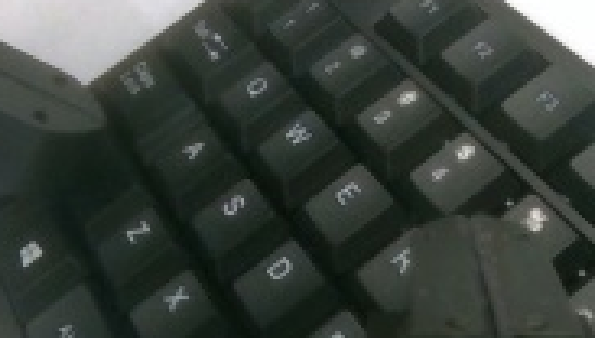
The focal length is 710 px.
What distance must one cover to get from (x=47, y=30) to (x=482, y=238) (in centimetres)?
17.8

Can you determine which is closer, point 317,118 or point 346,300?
point 346,300

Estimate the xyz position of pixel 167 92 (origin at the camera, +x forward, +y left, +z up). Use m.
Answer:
(0.169, 0.029, 0.017)

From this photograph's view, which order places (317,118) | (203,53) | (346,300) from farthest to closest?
(203,53) > (317,118) > (346,300)

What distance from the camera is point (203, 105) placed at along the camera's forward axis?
16.7 cm

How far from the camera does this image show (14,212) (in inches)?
6.51

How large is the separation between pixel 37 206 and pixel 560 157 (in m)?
0.112

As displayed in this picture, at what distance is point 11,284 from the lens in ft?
0.508

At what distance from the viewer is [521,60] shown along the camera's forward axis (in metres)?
0.137

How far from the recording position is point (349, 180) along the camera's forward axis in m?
0.136

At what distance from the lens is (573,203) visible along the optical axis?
0.393 ft

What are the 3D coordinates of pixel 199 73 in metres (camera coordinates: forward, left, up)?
(0.168, 0.021, 0.021)

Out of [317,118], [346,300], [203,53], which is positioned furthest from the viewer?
[203,53]

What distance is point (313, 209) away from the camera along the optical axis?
0.135m

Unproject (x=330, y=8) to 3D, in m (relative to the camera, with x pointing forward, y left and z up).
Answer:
(0.165, -0.008, 0.036)

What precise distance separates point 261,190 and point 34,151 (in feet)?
0.153

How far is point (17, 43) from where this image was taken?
232mm

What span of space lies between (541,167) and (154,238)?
0.077m

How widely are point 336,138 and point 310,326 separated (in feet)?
0.130

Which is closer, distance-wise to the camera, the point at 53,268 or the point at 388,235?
the point at 388,235

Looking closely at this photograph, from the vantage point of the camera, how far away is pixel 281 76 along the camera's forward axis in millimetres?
158

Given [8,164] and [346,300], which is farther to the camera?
[8,164]

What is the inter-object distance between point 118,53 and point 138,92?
1.83 inches
